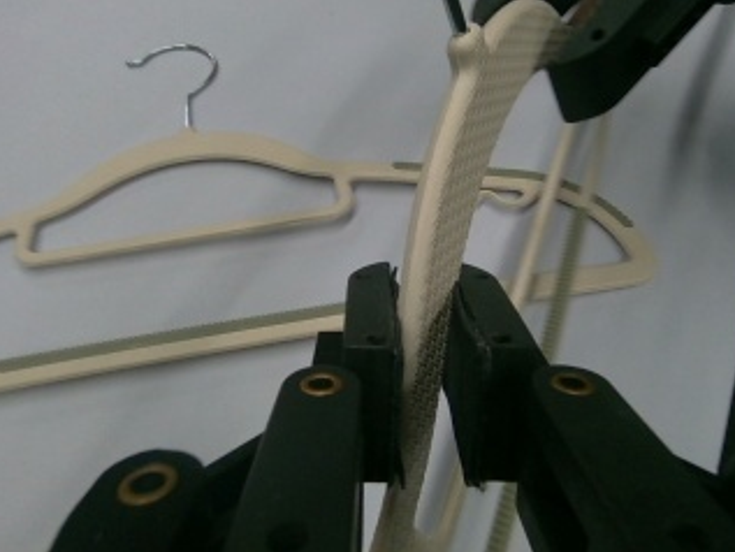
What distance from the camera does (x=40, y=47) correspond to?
0.304 m

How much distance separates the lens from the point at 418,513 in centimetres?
17.5

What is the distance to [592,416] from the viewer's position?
0.211 ft

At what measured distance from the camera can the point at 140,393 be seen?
0.639 ft

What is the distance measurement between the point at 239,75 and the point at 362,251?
0.145m

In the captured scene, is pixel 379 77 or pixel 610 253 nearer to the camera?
pixel 610 253

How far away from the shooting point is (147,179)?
0.251 meters

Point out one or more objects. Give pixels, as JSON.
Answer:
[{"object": "cream hanger", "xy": [448, 230]}]

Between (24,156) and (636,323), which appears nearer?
(636,323)

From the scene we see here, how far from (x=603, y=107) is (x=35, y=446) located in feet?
0.711

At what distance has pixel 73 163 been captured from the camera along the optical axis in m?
0.256

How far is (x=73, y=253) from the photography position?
22.3 cm

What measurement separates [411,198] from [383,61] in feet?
0.354

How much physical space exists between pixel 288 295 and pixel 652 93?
245mm

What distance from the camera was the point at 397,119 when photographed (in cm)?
27.8

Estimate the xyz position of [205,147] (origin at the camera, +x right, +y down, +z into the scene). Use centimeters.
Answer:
(-8.5, -6.7, 26.0)

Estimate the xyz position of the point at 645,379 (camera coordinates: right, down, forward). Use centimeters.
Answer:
(11.3, 4.2, 20.3)

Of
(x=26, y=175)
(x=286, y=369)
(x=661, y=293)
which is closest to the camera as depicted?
(x=286, y=369)
